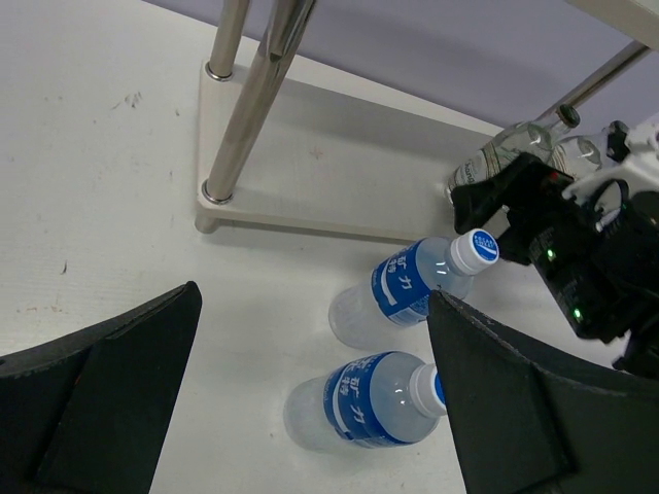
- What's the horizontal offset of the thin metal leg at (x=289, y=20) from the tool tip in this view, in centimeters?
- Left by 1.8cm.
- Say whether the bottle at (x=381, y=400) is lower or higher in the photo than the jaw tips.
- Lower.
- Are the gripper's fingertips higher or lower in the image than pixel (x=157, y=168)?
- Lower.
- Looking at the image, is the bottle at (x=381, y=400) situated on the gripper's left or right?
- Right.
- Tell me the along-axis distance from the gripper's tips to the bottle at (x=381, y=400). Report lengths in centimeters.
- 0.8cm.
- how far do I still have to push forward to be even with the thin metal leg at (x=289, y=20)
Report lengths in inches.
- 6.3in.
